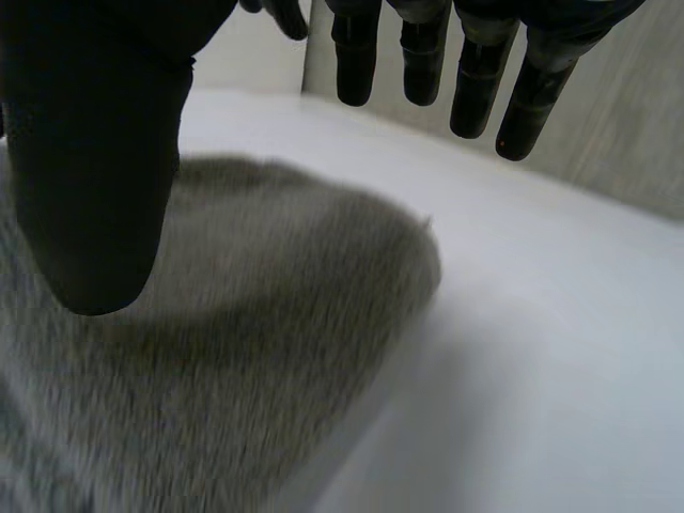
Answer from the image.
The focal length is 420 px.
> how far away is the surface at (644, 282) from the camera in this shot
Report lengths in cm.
35.1 cm
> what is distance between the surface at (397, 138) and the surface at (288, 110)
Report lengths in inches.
7.4 in
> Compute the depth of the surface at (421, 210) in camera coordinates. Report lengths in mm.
404 mm
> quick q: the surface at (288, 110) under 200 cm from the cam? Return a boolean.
true
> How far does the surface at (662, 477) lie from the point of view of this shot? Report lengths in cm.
18.0 cm
